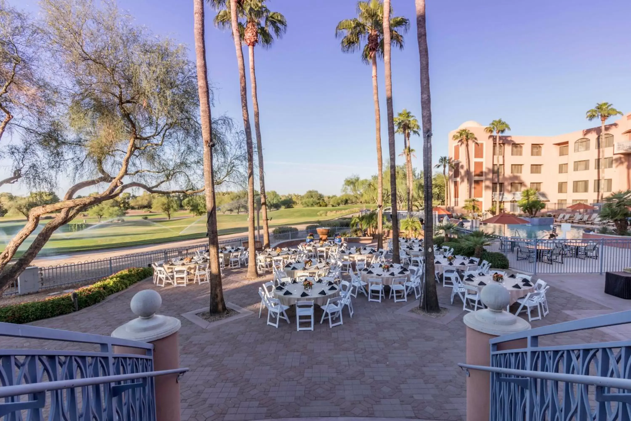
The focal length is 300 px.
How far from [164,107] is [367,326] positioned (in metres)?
11.6

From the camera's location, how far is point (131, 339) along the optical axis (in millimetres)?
3338

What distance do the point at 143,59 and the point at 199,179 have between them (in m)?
6.08

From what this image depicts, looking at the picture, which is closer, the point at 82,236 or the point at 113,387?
the point at 113,387

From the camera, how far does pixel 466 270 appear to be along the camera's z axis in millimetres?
12391

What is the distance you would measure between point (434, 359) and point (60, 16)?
1673 centimetres

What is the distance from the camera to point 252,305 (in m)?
10.5

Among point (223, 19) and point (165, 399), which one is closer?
point (165, 399)

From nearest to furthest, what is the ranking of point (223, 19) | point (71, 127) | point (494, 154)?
point (71, 127), point (223, 19), point (494, 154)

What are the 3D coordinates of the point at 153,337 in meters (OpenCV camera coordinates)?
(-1.88, 1.47, 3.51)

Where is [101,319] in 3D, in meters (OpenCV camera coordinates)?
(-6.79, 3.45, 9.62)

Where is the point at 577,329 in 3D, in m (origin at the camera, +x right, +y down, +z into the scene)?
(1.57, 0.72, 1.82)

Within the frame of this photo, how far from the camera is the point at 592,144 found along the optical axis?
42344 millimetres

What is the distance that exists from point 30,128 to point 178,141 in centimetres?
553

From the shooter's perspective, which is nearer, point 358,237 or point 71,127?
point 71,127

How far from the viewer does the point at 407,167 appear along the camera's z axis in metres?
34.8

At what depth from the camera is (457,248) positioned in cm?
1691

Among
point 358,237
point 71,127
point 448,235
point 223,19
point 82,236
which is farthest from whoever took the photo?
point 82,236

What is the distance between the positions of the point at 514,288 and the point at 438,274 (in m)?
4.42

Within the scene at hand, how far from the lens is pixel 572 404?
2000 millimetres

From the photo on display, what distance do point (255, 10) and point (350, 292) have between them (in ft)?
51.5

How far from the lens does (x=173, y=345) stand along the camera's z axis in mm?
3787

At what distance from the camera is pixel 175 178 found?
53.2 ft
